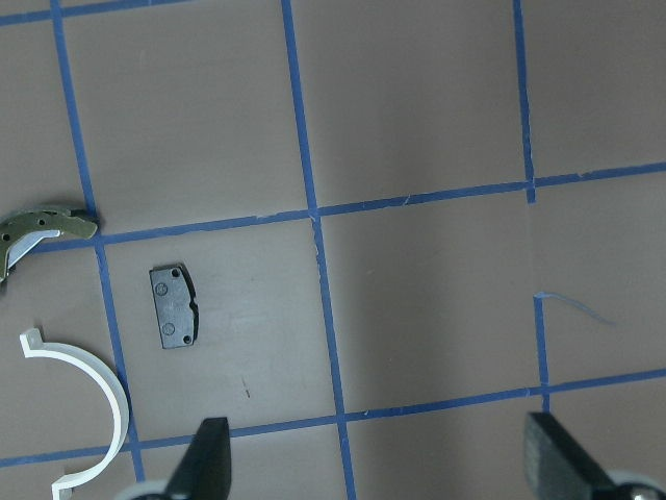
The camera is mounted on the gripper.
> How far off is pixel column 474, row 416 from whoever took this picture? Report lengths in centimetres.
Roughly 56.4cm from the viewpoint.
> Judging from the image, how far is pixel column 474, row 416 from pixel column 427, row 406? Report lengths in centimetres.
5.7cm
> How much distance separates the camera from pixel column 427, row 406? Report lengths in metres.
Around 0.561m.
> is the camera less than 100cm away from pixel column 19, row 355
yes
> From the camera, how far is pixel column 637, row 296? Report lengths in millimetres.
554mm from the camera.
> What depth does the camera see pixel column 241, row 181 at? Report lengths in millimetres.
The camera is 527mm from pixel column 241, row 181.
